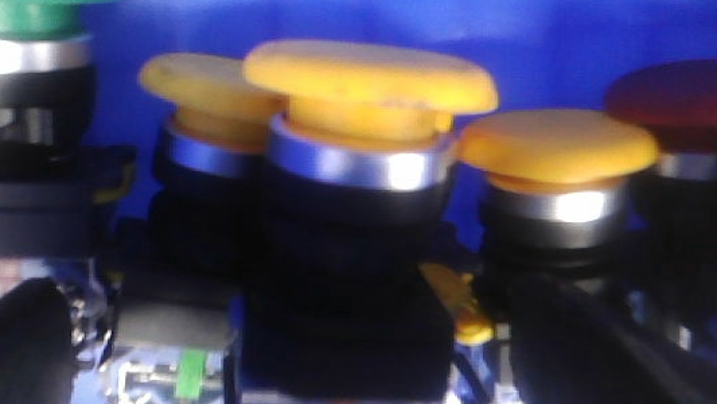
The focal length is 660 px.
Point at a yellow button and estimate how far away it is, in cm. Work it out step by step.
Location: (350, 90)
Opposite edges: (256, 84), (497, 103)
Size in pixels = √((497 - 256)² + (103 - 84)²) = 242 px
Real size ≈ 3.7 cm
Distance = focal length × real size / size in pixels = 660 × 3.7 / 242 = 10.1 cm
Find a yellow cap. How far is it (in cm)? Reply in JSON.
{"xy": [222, 111], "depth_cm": 11.8}
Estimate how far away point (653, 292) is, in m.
0.133
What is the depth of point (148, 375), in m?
0.133
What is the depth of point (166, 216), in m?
0.125
